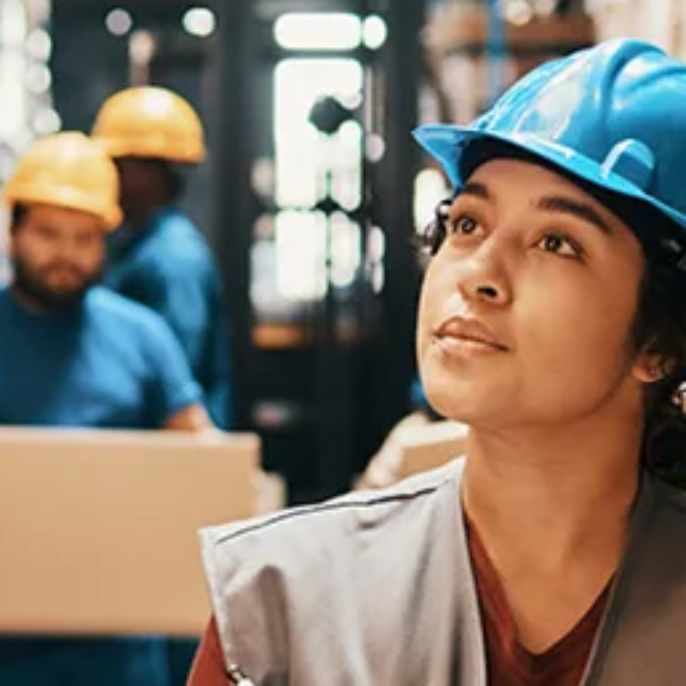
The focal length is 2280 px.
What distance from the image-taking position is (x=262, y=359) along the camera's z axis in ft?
30.1

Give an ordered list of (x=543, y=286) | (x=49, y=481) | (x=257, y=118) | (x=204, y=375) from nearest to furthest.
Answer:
1. (x=543, y=286)
2. (x=49, y=481)
3. (x=204, y=375)
4. (x=257, y=118)

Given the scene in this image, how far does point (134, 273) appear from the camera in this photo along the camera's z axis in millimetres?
7032

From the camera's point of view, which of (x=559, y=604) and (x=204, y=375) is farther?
(x=204, y=375)

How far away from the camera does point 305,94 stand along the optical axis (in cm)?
1464

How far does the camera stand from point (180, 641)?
22.2 feet

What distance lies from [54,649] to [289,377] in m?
4.32

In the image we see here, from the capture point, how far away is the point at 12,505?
4646mm

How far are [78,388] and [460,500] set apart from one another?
3.21 meters

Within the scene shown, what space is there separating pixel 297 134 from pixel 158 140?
787 centimetres

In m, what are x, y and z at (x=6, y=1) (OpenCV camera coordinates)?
(-1.86, -1.88, 12.65)

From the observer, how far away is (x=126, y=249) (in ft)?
23.8

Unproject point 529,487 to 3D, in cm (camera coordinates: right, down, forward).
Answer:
(16, 12, 197)

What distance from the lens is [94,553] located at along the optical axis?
466cm

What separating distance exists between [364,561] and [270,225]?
8.40 metres

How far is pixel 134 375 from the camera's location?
17.2ft

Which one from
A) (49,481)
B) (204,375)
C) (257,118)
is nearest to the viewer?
(49,481)

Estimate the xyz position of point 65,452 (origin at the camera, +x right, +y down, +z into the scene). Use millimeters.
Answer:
(-568, 224, 4659)

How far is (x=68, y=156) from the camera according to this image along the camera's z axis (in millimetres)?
5363

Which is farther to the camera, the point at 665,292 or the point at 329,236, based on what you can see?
the point at 329,236

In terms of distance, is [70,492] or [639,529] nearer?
[639,529]

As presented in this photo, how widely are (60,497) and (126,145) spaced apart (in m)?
2.88

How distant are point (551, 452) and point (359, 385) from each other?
6.88 meters
